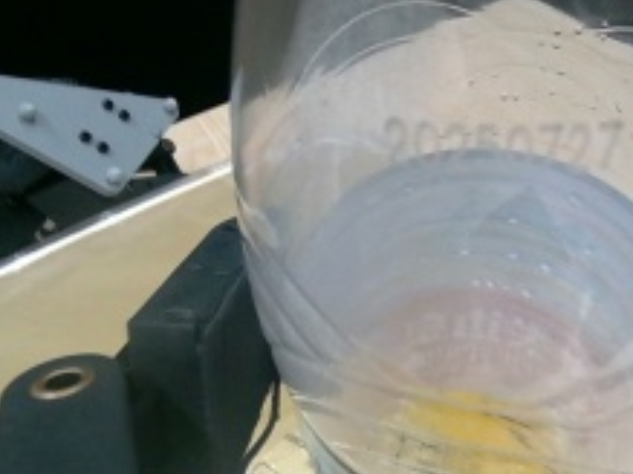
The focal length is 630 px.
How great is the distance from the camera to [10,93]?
0.773 feet

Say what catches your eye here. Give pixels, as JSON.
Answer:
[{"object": "bottle", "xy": [539, 195]}]

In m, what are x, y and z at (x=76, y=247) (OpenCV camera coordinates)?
(-0.065, 0.003, 0.189)

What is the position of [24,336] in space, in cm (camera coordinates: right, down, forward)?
(-8.0, 2.8, 19.3)

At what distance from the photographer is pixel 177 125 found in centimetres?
46.6

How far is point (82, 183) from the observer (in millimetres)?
265

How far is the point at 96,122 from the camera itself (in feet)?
0.837

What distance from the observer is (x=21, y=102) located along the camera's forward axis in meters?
0.237

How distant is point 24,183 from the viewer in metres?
0.261

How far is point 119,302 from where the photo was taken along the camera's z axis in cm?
20.5

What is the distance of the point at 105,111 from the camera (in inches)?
10.23
